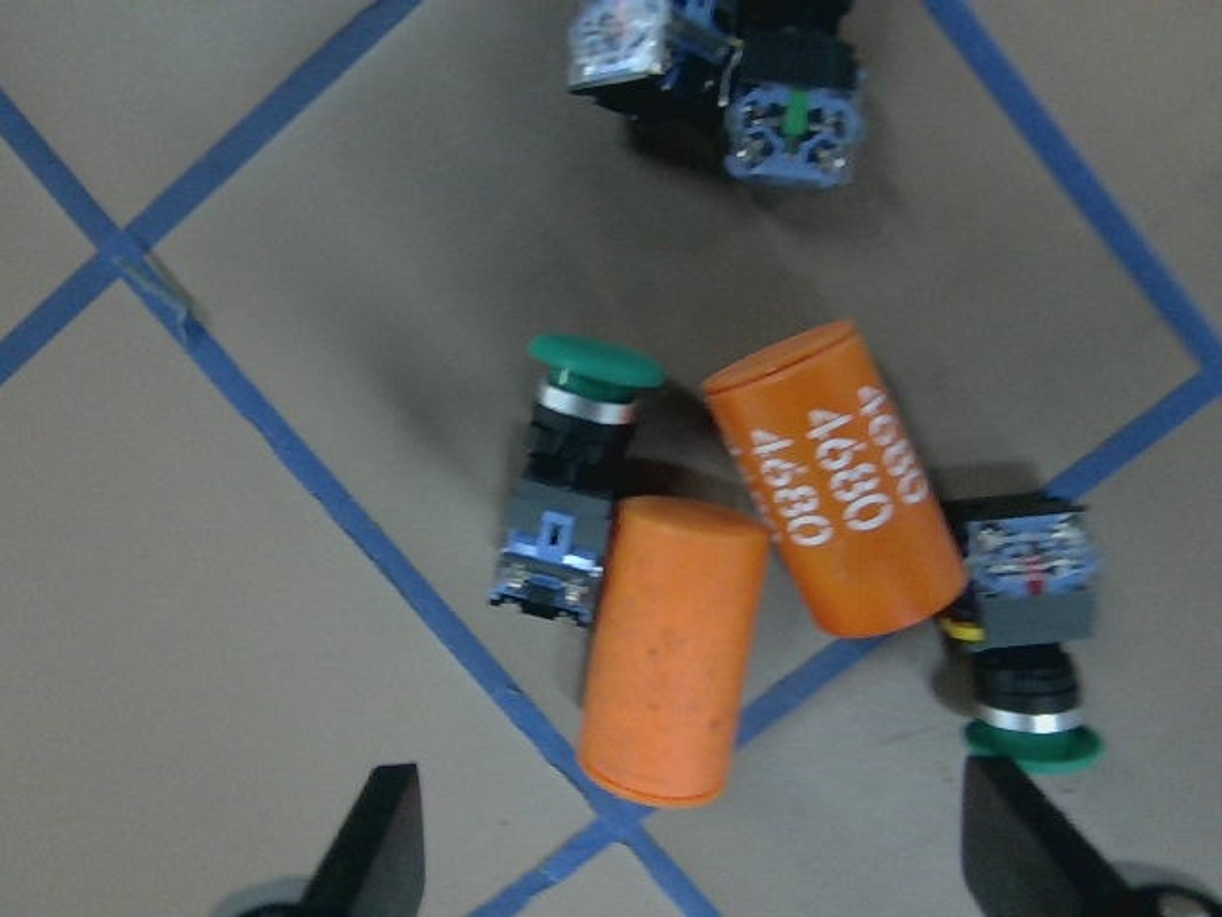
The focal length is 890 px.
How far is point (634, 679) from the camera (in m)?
0.238
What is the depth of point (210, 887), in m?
0.284
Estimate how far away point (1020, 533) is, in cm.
23.9
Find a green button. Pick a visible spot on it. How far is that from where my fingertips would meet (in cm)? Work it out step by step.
Where the fingertips would meet: pixel (684, 779), depth: about 16.0 cm
Green button: pixel (600, 371), depth: about 23.2 cm
Forward = object depth - fingertip depth = 23.2 - 16.0 = 7.2 cm
Right of the fingertips: about -1.7 cm
Down from the fingertips: about -8.1 cm
Total distance = sqrt(forward^2 + right^2 + down^2) = sqrt(7.2^2 + (-1.7)^2 + (-8.1)^2) = 11.0 cm
